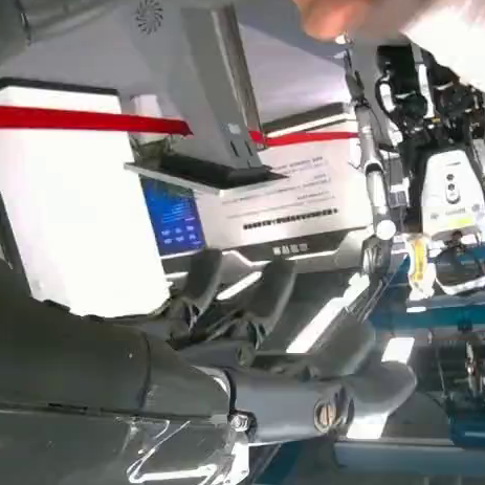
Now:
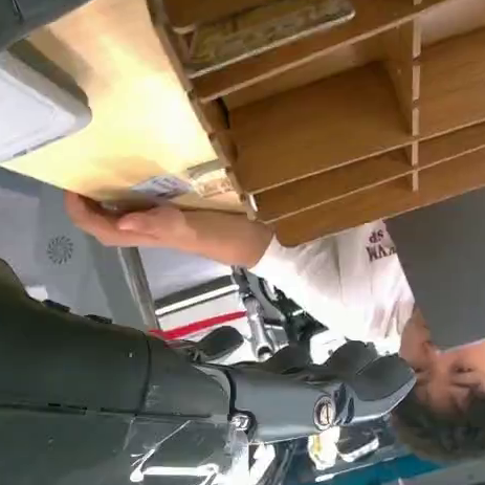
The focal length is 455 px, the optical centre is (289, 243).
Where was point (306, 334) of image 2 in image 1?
[425, 153]
